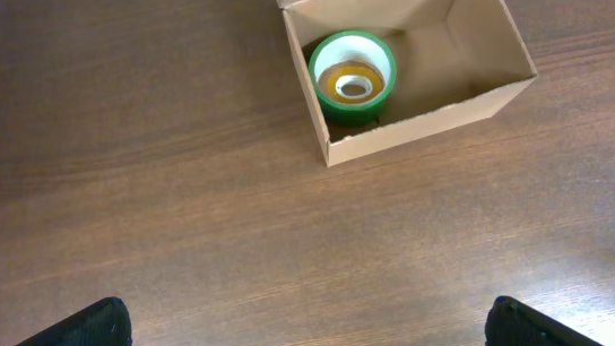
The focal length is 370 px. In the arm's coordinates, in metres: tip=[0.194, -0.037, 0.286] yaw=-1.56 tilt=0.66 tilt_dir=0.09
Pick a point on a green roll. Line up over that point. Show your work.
Green roll: pixel (352, 67)
Going straight down, the gripper lands at: (329, 273)
Error right in the picture ≈ 0.027 m
Error up in the picture ≈ 0.226 m
Picture right, in the arm's axes = (cos(yaw), sin(yaw)) = (cos(-1.56), sin(-1.56)) = (0.011, -1.000)
Picture up, in the arm's axes = (-sin(yaw), cos(yaw)) = (1.000, 0.011)
Move = error right × picture right + error up × picture up = 0.027 × (0.011, -1.000) + 0.226 × (1.000, 0.011) = (0.226, -0.025) m
Target = tip + move = (0.194, -0.037) + (0.226, -0.025) = (0.420, -0.062) m
Distance to move = √(0.226² + (-0.025)²) = 0.227 m
Lined up before the move (within 0.02 m)? 0.227 ≥ 0.02, so no
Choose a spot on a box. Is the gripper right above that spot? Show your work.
Box: pixel (442, 22)
Going straight down, the gripper lands at: (329, 273)
Error right in the picture ≈ 0.137 m
Error up in the picture ≈ 0.294 m
Picture right, in the arm's axes = (cos(yaw), sin(yaw)) = (cos(-1.56), sin(-1.56)) = (0.011, -1.000)
Picture up, in the arm's axes = (-sin(yaw), cos(yaw)) = (1.000, 0.011)
Move = error right × picture right + error up × picture up = 0.137 × (0.011, -1.000) + 0.294 × (1.000, 0.011) = (0.296, -0.134) m
Target = tip + move = (0.194, -0.037) + (0.296, -0.134) = (0.490, -0.171) m
Distance to move = √(0.296² + (-0.134)²) = 0.325 m
Lined up (within 0.02 m)? 0.325 ≥ 0.02, so no
